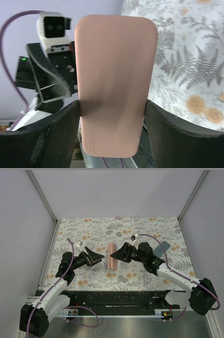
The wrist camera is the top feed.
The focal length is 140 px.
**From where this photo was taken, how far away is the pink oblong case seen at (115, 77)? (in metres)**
~0.123 metres

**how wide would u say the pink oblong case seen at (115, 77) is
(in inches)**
~2.6 inches

